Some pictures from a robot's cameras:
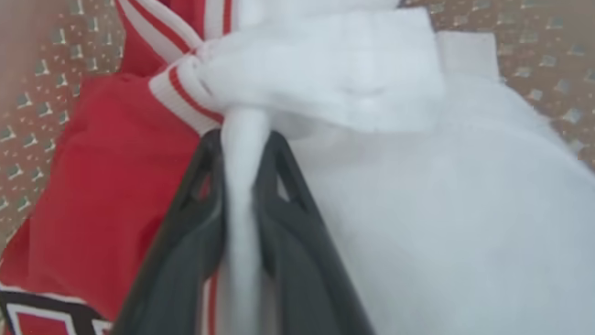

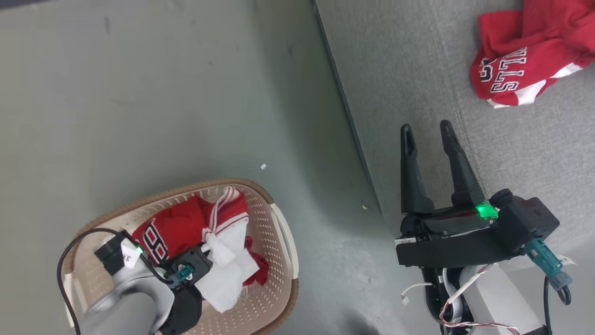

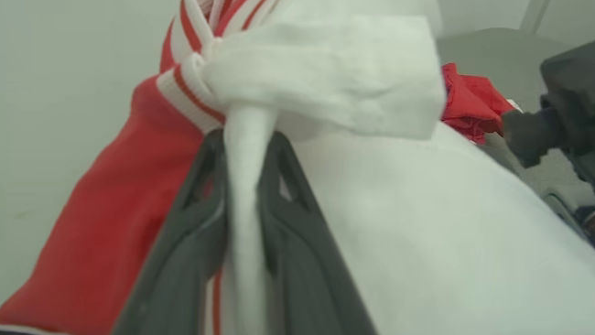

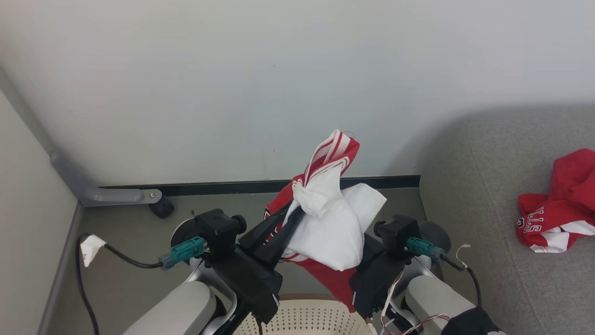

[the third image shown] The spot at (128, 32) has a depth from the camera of 509 mm.
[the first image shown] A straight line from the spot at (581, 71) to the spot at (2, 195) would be 229 mm long.
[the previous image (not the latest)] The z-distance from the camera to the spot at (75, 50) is 470 mm.
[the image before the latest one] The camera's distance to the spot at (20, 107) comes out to 454 mm.
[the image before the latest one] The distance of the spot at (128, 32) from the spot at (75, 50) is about 71 mm.
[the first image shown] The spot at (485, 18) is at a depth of 202 mm.
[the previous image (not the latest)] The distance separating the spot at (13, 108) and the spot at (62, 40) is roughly 93 mm.
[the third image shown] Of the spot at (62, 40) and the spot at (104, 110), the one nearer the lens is the spot at (62, 40).
